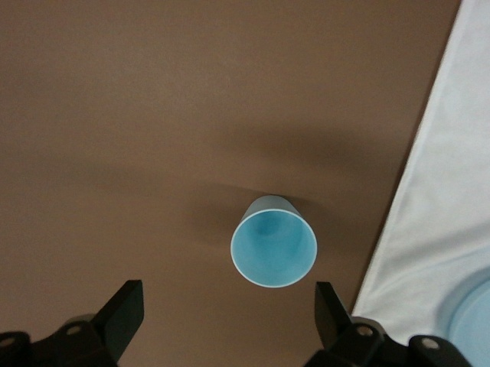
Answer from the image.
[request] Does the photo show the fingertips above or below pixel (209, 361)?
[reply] above
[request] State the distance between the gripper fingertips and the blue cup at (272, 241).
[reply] 178 mm
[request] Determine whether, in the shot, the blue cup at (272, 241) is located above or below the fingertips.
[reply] above
